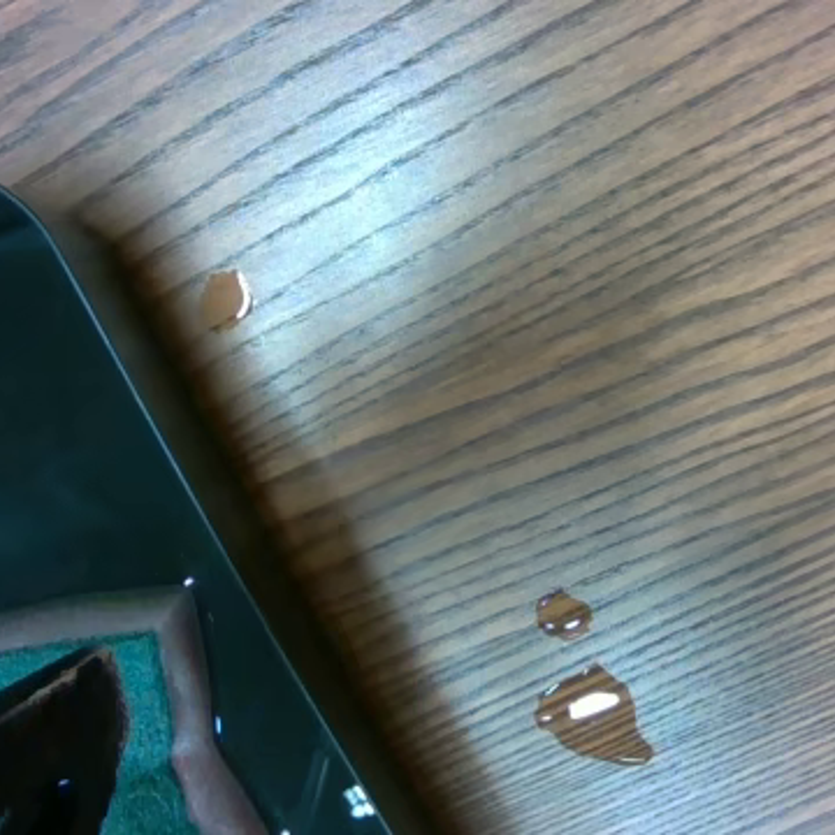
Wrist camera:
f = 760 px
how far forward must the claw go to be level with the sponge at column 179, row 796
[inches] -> 2.5in
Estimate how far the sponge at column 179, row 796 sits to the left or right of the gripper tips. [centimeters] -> left by 7.9cm
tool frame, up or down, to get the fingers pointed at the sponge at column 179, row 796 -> down
